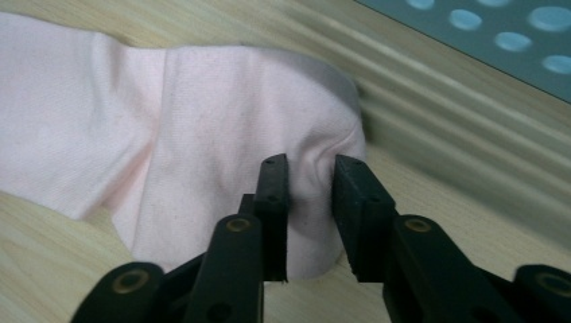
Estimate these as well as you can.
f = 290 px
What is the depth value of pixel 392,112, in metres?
Roughly 0.114 m

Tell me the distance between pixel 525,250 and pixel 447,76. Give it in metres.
Roughly 0.071 m

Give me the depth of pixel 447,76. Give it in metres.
Roughly 0.110 m

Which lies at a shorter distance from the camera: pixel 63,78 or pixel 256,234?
Pixel 256,234

